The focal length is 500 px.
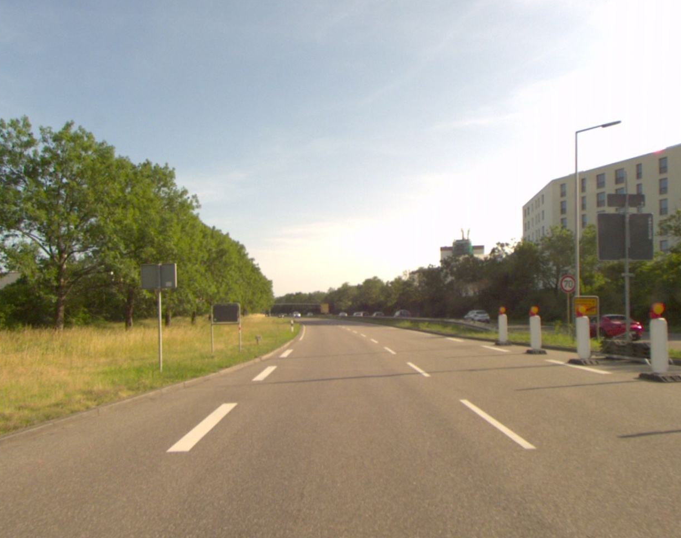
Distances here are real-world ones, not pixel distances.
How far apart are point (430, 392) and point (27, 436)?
680cm

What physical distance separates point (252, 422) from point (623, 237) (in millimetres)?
10862

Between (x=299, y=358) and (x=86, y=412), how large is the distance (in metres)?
9.88

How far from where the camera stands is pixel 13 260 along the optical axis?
2100 cm

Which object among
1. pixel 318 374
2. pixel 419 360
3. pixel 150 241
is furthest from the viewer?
pixel 150 241

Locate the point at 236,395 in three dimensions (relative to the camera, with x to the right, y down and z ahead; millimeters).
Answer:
(-2150, 2622, 10166)

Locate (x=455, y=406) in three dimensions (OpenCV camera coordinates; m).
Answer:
(1.93, 2.32, 8.27)

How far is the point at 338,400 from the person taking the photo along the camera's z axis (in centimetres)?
918

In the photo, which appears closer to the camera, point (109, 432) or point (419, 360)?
point (109, 432)

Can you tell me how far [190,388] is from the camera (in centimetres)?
1116

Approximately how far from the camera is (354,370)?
45.3ft

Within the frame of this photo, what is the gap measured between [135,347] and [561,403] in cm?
1700

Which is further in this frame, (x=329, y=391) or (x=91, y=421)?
(x=329, y=391)

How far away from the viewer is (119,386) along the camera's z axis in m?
10.5

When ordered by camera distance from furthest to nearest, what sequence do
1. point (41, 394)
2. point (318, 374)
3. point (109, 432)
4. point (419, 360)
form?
1. point (419, 360)
2. point (318, 374)
3. point (41, 394)
4. point (109, 432)

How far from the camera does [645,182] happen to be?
7319 cm

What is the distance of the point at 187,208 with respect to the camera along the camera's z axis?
37545 mm

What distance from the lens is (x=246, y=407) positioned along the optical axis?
8.78 metres

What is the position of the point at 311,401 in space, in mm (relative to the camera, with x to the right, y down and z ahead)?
(-539, 2482, 9144)

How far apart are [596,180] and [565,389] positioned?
80.4 metres

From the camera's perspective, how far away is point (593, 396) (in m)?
8.75

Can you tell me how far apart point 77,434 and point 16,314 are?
119 ft

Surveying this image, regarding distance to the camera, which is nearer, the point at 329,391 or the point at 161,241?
the point at 329,391
